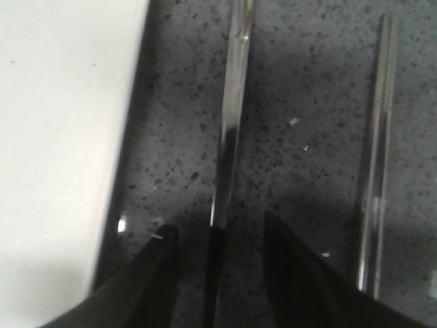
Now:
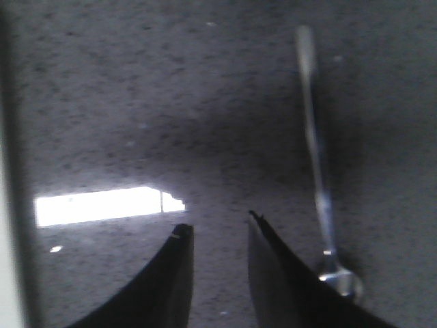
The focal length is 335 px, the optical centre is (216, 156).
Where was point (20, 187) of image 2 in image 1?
[130, 136]
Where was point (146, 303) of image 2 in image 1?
on the gripper
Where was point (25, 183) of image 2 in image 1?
[139, 132]
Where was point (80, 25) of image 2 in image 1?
out of view
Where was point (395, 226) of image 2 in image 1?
out of view
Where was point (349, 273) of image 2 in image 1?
out of view
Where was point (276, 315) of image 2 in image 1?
on the gripper
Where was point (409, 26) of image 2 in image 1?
out of view
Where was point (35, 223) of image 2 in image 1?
[131, 195]
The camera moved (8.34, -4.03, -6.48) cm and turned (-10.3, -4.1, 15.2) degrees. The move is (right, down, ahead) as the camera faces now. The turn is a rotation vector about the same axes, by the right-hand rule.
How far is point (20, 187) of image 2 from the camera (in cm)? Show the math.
In image 1: (130, 136)
Lens distortion: small
Corrected for the turn = (130, 136) rotated by (10.3, 4.1, -15.2) degrees = (143, 96)
Parallax in x = 143 − 20 = 123 px
Pixels from centre = 143 − 216 = -73 px
Depth = (focal length × move right − pixels from centre × move ahead) / parallax = (335 × 8.34 − (-73) × (-6.48)) / 123 = (2793.9 − 473.04) / 123 = 2320.86 / 123 = 18.9 cm
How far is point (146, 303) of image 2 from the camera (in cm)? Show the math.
In image 1: it moves with the camera, so can't triangulate
Estimated depth ≈ 7.0 cm
